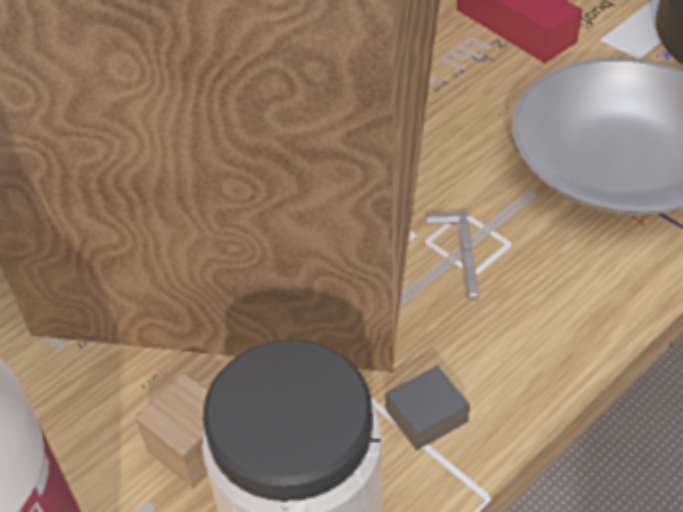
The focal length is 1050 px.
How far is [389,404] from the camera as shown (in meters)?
0.450

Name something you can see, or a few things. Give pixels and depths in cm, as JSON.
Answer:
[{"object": "block", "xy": [519, 10], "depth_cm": 60.1}]

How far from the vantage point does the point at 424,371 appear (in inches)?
17.88

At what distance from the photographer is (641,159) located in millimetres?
548

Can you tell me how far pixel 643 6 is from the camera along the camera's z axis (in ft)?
2.090

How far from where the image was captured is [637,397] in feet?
4.303
